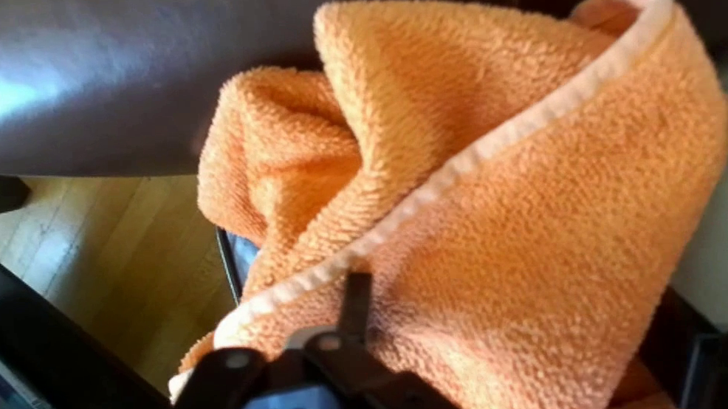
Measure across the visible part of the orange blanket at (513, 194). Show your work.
Physical size ≈ 17.5 cm
Opposite edges: (200, 168), (701, 211)
Size in pixels = √((701 − 200)² + (211 − 168)²) = 503 px
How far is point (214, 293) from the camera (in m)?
1.052
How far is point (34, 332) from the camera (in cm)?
82.6
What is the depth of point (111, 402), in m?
0.829
